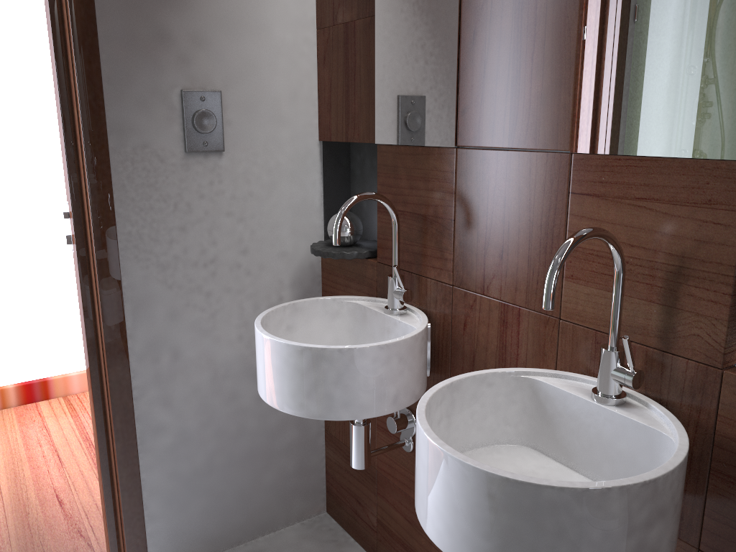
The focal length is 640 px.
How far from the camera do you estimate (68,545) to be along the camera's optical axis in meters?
2.05

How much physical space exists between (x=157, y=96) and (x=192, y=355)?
2.36 ft

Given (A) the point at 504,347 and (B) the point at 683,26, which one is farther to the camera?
(A) the point at 504,347

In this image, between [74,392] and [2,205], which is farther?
[74,392]

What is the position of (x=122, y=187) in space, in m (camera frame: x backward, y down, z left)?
(-1.65, -0.23, 0.63)

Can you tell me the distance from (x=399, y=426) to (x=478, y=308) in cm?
44

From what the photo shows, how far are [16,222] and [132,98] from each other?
167 cm

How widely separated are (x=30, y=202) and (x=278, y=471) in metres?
1.82

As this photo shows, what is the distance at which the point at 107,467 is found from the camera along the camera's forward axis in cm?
184

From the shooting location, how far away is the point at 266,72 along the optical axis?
180 cm

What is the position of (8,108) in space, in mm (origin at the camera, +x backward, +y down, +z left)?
(-2825, -741, 1591)

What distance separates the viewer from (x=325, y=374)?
135 cm

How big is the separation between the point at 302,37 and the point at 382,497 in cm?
137

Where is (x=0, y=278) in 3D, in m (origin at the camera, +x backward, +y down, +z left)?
(-2.94, 0.01, 1.69)

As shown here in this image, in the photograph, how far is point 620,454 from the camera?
106 cm

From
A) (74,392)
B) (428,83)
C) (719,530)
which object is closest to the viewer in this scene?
(719,530)

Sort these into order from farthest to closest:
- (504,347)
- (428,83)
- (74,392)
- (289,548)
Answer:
(74,392)
(289,548)
(428,83)
(504,347)

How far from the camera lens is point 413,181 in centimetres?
157

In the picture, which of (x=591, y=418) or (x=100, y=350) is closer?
(x=591, y=418)

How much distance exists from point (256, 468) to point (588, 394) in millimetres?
1242

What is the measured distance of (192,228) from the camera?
1.77 meters

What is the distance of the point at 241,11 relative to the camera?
1728mm

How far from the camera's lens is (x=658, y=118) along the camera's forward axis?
3.32ft
